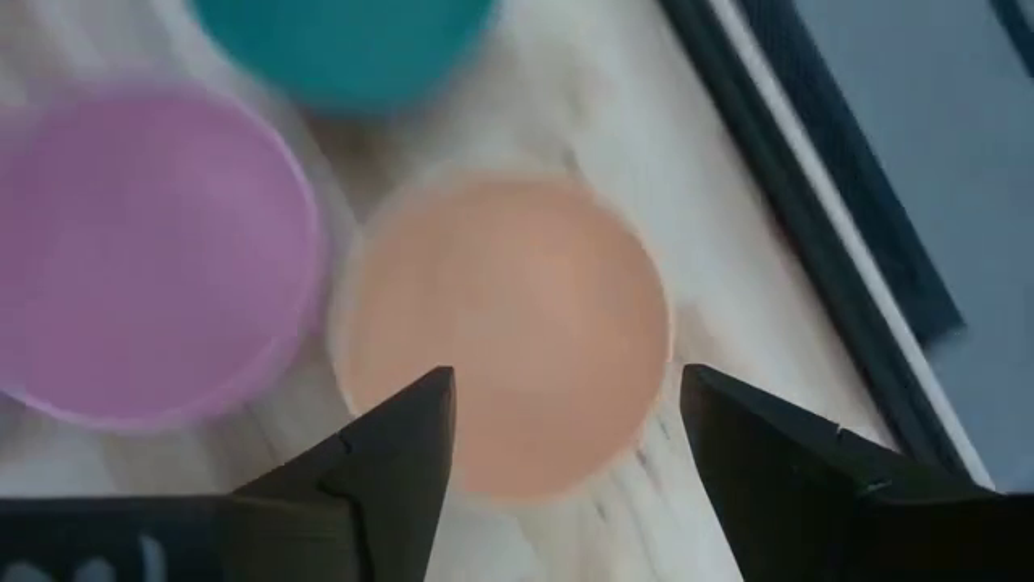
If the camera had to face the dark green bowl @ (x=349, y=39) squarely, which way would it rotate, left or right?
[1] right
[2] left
[2]
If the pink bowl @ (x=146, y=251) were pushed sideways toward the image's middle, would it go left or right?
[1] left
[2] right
[2]
